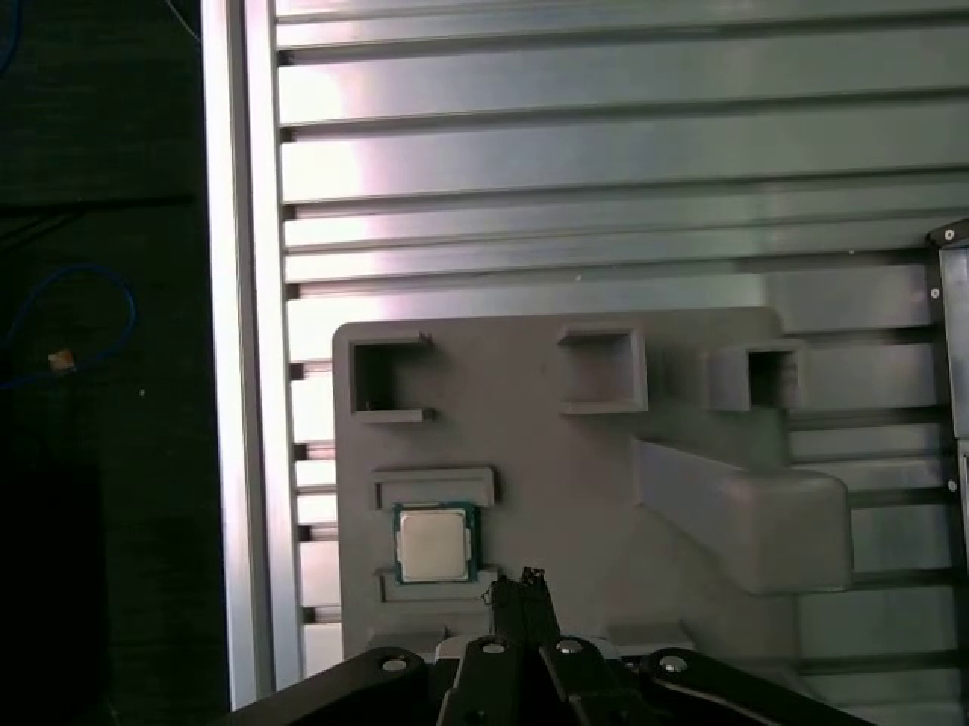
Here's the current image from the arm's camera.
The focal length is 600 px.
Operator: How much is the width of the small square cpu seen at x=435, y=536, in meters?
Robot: Best guess: 0.037 meters.
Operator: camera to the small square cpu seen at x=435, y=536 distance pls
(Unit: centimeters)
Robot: The depth is 27.2 centimeters.
